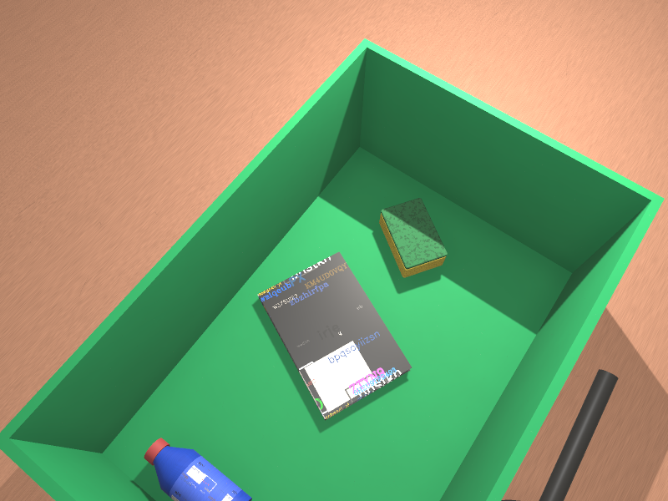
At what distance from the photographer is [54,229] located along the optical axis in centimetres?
82.5

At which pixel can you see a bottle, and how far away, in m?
(190, 475), 0.630 m

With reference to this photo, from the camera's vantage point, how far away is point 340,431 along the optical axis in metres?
0.702

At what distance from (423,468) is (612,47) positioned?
2.636 feet

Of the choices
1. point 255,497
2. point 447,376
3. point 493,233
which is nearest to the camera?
point 255,497

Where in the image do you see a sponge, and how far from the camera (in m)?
(412, 237), 0.771 m

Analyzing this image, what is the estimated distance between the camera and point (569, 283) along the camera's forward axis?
2.502 feet

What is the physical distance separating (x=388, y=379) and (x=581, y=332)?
0.264 meters

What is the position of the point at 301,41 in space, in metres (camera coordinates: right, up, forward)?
(-0.060, 0.379, 0.979)

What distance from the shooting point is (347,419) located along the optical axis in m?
0.708

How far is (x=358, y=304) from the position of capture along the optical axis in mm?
755

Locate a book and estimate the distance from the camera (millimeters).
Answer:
(333, 335), 737 millimeters

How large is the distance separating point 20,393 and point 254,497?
0.346 meters

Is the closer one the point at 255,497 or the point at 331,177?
the point at 255,497

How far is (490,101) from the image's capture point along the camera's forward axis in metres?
0.923

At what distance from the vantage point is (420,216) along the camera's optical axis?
0.785m

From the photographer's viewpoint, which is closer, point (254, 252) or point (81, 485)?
point (81, 485)

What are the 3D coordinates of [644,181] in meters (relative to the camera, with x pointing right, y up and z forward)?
(0.493, 0.109, 0.858)

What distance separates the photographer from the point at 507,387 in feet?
2.348

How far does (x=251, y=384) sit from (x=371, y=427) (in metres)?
0.168
